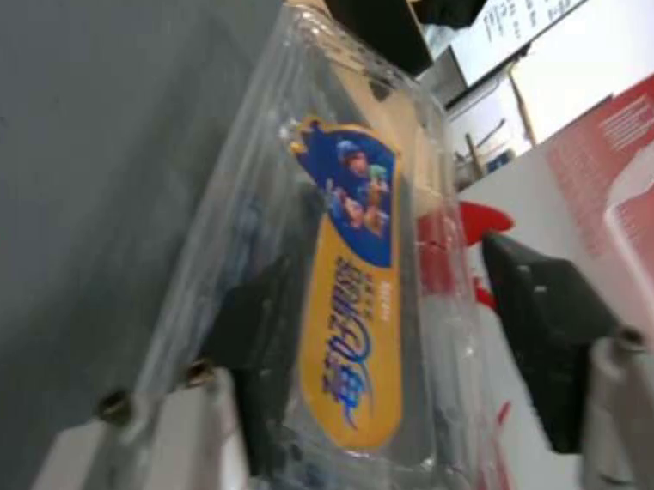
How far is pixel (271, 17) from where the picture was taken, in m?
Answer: It's 0.305 m away.
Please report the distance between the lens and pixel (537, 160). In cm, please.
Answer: I'd estimate 35.7 cm.
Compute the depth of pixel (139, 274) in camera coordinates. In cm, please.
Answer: Estimated at 13.7 cm.
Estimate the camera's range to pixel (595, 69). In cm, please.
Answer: Roughly 280.7 cm.
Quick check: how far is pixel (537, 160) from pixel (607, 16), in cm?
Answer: Estimated: 305.1 cm.
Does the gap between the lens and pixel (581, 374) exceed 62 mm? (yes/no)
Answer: yes
